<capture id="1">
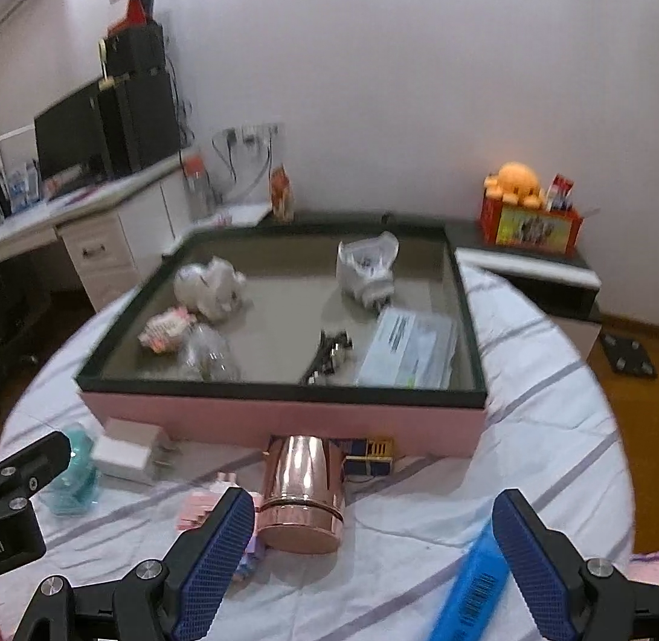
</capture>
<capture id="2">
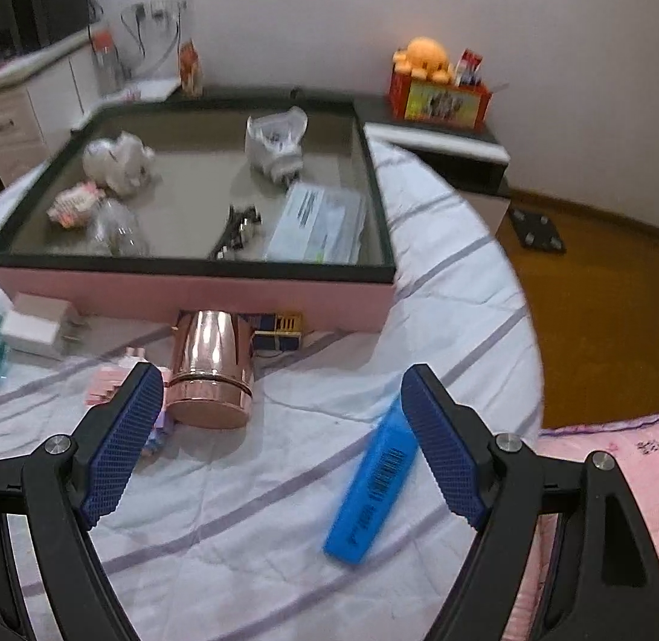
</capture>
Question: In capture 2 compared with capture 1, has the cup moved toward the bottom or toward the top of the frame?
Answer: Toward the top

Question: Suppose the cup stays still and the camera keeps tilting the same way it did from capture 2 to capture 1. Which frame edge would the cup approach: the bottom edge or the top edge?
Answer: The bottom edge

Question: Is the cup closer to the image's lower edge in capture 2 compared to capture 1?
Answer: No

